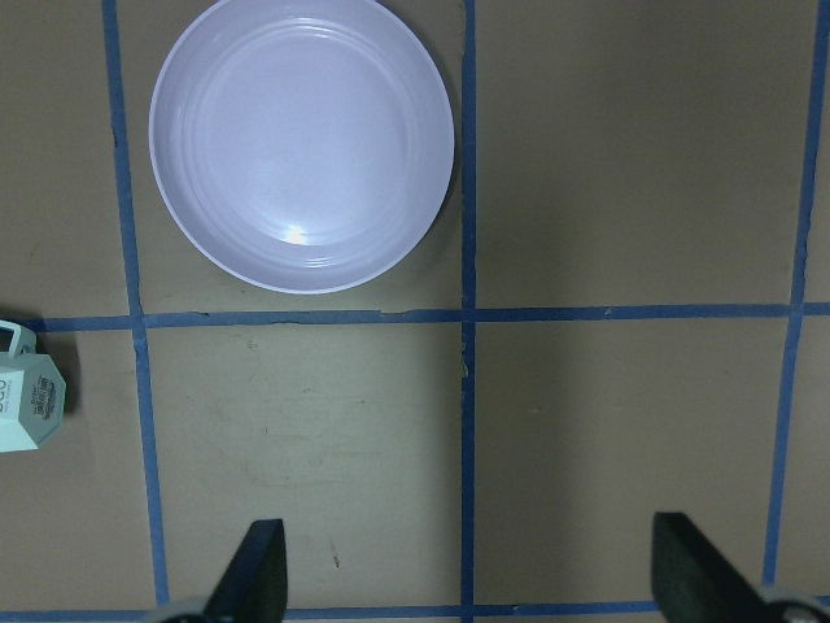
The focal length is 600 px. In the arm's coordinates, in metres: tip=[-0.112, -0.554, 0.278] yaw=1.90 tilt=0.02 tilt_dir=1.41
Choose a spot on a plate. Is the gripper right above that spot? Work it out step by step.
Plate: pixel (301, 144)
Spot straight below the gripper: (432, 344)
Offset right in the picture ≈ -0.088 m
Offset up in the picture ≈ 0.145 m
Picture right, in the arm's axes = (cos(yaw), sin(yaw)) = (cos(1.90), sin(1.90)) = (-0.323, 0.946)
Picture up, in the arm's axes = (-sin(yaw), cos(yaw)) = (-0.946, -0.323)
Move = offset right · picture right + offset up · picture up = -0.088 · (-0.323, 0.946) + 0.145 · (-0.946, -0.323) = (-0.109, -0.130) m
Target = tip + move = (-0.112, -0.554) + (-0.109, -0.130) = (-0.221, -0.684) m
Distance to move = √((-0.109)² + (-0.130)²) = 0.170 m
Lined up (within 0.02 m)? 0.170 ≥ 0.02, so no
